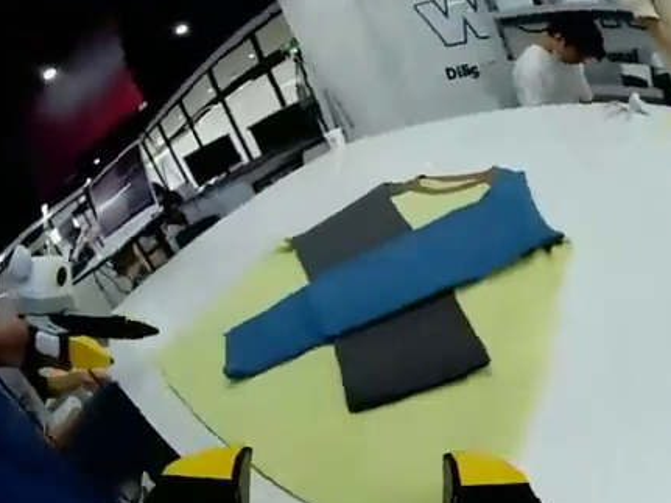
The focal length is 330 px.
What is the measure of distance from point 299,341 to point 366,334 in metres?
0.06

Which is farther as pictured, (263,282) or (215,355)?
(263,282)

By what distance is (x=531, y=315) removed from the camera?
0.23 meters

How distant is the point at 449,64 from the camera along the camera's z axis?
2302 mm

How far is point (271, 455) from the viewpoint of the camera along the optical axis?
16.3cm

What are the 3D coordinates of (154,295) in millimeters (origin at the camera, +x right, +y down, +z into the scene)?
(-293, 62, 475)

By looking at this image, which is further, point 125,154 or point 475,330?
point 125,154

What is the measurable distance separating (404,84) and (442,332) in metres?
2.76

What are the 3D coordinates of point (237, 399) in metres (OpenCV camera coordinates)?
(-0.072, 0.106, 0.215)

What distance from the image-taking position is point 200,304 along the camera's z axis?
0.39 metres

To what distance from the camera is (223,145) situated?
310.6 cm

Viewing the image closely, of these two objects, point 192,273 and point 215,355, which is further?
point 192,273

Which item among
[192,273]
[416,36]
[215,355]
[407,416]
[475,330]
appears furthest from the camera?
[416,36]

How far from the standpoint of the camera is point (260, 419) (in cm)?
19.3

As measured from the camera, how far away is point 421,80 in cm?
244.0

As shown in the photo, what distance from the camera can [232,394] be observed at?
22.1 centimetres

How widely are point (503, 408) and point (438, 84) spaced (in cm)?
281.3

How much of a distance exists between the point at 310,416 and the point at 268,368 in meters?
0.07

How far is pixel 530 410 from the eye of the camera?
153 millimetres

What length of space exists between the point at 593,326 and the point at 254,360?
0.28 m

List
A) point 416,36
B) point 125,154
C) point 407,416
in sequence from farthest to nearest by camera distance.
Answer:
point 416,36 → point 125,154 → point 407,416

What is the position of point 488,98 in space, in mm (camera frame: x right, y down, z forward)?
(1218, -1293, 2289)

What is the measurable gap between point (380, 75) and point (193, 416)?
2.87m
